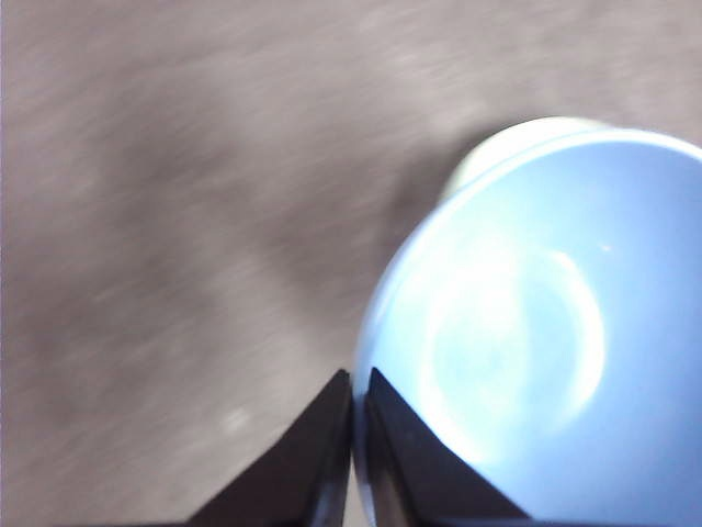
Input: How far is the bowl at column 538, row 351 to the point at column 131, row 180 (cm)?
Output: 23.7 centimeters
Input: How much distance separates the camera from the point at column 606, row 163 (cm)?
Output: 14.0 centimeters
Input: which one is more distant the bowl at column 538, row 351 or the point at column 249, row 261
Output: The point at column 249, row 261
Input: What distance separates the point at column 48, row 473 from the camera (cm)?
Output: 24.1 centimeters
